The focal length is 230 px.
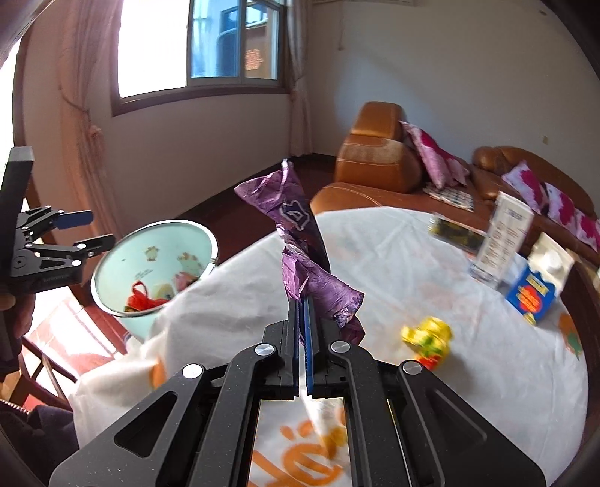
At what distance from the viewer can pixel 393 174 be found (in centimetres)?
107.1

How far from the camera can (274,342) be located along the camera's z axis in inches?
3.38

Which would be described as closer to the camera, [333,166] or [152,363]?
[152,363]

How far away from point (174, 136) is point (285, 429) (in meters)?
1.517

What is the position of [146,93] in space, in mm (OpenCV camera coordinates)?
(-840, -854, 877)

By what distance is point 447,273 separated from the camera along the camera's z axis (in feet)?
0.924

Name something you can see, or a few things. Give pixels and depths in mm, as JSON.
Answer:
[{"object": "white orange-printed tablecloth", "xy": [375, 262], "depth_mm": 298}, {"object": "crumpled purple foil wrapper", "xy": [296, 240], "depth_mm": 152}, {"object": "twisted yellow wrapper", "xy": [428, 337], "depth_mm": 173}]

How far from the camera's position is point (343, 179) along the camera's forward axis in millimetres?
1169

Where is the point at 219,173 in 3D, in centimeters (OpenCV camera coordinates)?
(-59.5, -56.0, 166.3)

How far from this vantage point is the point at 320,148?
262.7 centimetres

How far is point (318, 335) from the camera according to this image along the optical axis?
90 mm

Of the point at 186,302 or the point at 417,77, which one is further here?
the point at 417,77

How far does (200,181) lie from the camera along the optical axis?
4.980 feet

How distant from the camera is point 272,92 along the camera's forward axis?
6.104 ft

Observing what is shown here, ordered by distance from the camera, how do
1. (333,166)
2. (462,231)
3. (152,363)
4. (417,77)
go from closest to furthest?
(152,363) < (462,231) < (417,77) < (333,166)

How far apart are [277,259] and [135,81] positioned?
1386mm

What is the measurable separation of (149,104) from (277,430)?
1.453 metres

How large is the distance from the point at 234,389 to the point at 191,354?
0.142 meters
